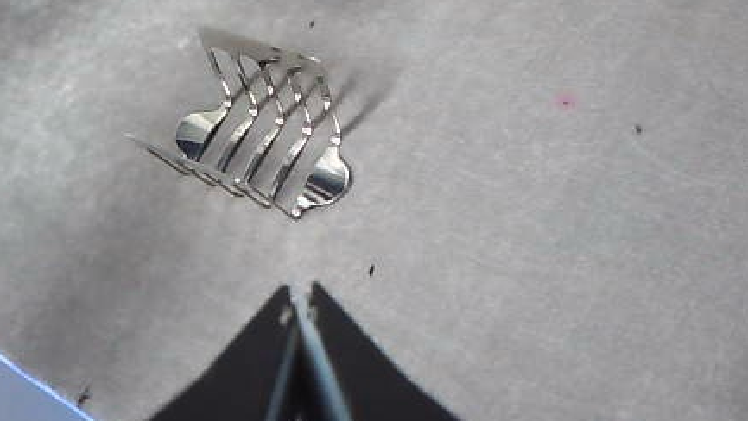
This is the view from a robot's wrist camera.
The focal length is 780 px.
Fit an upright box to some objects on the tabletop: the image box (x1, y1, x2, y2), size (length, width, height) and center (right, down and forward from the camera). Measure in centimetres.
- metal toast rack: [128, 29, 351, 219], [12.4, 8.4, 2.9], [-6.7, -5.2, 42.8] cm

